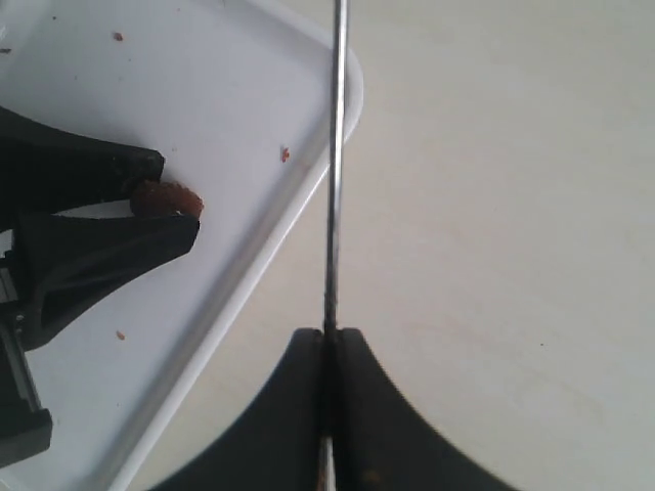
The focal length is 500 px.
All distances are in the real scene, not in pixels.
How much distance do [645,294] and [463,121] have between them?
0.099 meters

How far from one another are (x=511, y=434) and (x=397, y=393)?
14.5 cm

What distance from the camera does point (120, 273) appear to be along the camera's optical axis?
0.620 feet

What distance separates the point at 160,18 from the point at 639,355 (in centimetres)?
26.0

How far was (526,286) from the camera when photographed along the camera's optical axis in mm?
208

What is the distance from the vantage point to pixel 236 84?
24.0 centimetres

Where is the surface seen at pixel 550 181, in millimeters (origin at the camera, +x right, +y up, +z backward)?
(92, 18, -209)

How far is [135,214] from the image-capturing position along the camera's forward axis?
9.43 inches

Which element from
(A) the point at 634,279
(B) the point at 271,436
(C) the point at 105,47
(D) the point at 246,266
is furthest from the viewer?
(C) the point at 105,47

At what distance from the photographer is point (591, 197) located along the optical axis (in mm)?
205

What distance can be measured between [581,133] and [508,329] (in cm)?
8.6

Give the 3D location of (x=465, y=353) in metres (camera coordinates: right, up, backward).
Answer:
(0.058, -0.053, -0.212)

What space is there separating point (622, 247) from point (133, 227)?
0.190 meters

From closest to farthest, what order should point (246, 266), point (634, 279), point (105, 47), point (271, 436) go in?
point (271, 436), point (634, 279), point (246, 266), point (105, 47)

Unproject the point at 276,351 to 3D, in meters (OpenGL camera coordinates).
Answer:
(-0.022, -0.057, -0.230)

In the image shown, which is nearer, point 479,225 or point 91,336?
point 479,225

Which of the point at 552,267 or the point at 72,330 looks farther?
the point at 72,330

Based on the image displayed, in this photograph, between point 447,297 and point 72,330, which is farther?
point 72,330

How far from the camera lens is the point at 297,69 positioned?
0.769 ft

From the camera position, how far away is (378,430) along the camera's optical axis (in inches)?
2.97

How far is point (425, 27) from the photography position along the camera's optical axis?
0.735 feet

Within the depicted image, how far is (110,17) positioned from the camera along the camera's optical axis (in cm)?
25.7

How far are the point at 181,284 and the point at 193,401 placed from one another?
0.055 meters
